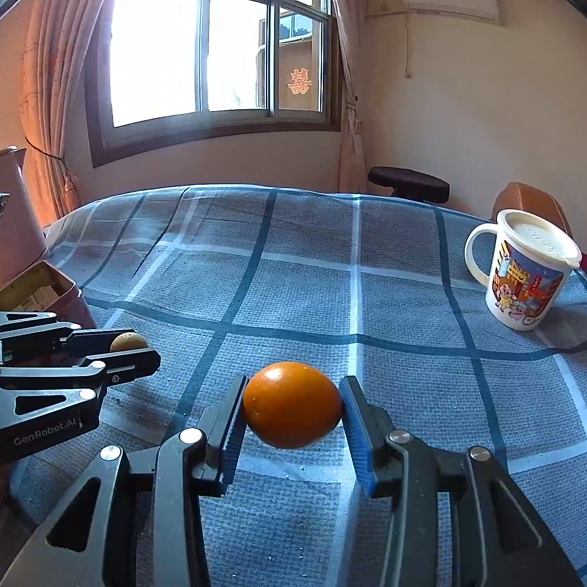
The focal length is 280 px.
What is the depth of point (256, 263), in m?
0.28
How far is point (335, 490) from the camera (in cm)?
11.6
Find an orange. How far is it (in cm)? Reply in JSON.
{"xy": [290, 404], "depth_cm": 9.1}
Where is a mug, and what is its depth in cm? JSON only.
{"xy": [516, 298], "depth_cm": 19.5}
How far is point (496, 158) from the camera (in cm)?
143.7
